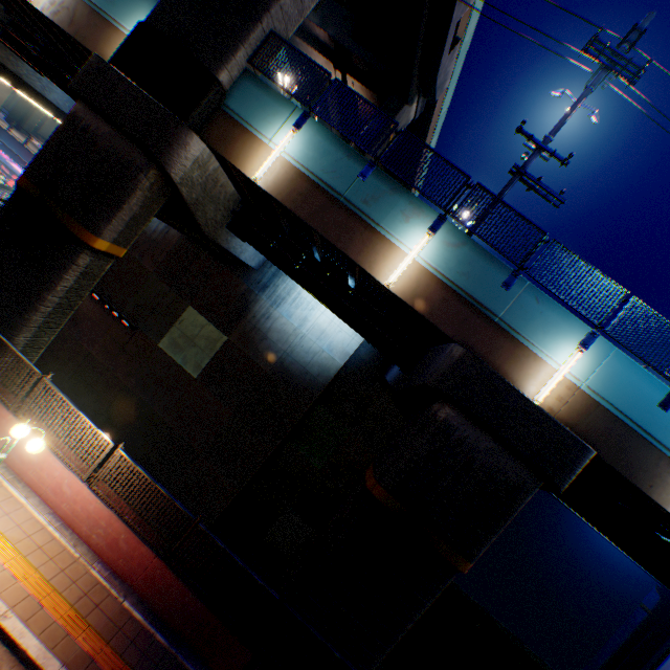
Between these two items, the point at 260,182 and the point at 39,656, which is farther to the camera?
the point at 260,182

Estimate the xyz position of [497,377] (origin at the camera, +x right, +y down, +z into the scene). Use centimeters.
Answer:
(410, 107, 844)

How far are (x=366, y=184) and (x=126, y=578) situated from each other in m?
11.6

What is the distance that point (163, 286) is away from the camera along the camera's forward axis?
64.4 ft

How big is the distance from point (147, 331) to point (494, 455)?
19.0 m

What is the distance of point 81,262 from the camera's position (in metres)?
10.1

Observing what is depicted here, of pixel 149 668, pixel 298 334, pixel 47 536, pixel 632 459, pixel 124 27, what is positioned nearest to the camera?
pixel 149 668

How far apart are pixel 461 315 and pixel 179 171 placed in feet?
30.3

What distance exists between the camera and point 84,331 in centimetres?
2002

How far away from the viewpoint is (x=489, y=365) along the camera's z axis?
927 centimetres

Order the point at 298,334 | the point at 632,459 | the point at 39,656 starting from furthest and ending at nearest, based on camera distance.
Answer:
the point at 298,334 → the point at 632,459 → the point at 39,656

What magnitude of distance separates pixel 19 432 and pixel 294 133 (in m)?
9.93

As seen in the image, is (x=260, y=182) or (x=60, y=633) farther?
(x=260, y=182)

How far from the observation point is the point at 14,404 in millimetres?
8000

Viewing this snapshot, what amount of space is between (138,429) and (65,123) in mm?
15553

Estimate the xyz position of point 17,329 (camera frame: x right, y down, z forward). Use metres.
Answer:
(-9.47, -0.17, 9.98)

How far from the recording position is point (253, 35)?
967 centimetres

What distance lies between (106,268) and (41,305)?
2060mm

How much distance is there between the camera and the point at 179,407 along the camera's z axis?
63.3 ft

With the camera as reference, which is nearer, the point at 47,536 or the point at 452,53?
the point at 47,536

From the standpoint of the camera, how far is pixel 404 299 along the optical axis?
9547 mm

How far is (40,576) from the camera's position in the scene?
667 cm

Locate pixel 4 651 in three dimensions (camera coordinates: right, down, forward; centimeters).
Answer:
(-558, 535, 566)
